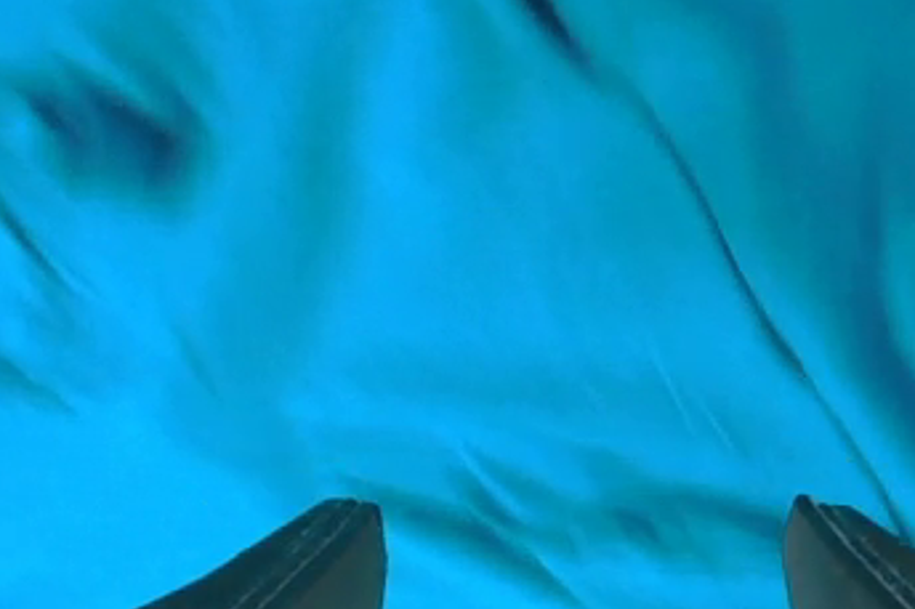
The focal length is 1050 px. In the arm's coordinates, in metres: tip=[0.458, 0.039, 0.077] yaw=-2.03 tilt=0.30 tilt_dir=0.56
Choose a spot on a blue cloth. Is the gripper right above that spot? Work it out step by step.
Blue cloth: pixel (533, 150)
Spot straight below the gripper: (661, 247)
Error right in the image ~ -0.025 m
Error up in the image ~ 0.017 m
Image right, in the arm's axes = (cos(yaw), sin(yaw)) = (cos(-2.03), sin(-2.03)) = (-0.443, -0.896)
Image up, in the arm's axes = (-sin(yaw), cos(yaw)) = (0.896, -0.443)
Move = error right * image right + error up * image up = -0.025 * (-0.443, -0.896) + 0.017 * (0.896, -0.443) = (0.026, 0.015) m
New position = tip + move = (0.458, 0.039) + (0.026, 0.015) = (0.484, 0.054) m
Distance to move = sqrt(0.026**2 + 0.015**2) = 0.030 m
Lined up (within 0.02 m)? 0.030 >= 0.02, so no
